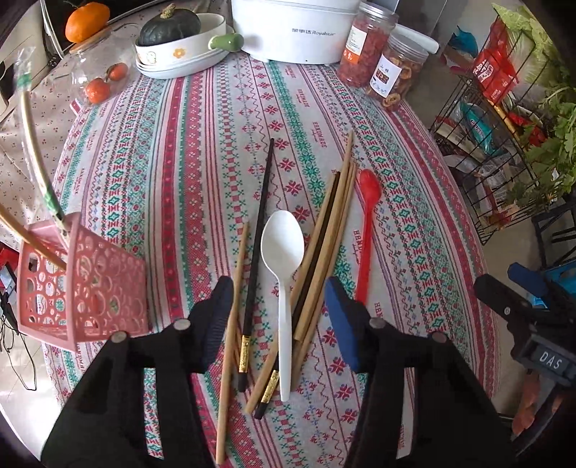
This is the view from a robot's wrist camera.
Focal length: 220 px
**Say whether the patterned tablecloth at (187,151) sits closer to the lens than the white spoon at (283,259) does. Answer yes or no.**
No

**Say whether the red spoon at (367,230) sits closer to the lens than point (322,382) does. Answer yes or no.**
No

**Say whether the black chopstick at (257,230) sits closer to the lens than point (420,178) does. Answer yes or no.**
Yes

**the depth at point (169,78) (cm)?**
I'd estimate 25.4 cm.

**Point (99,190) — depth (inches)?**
The depth is 7.5 in.

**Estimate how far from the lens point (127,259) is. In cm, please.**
Looks like 14.3 cm.

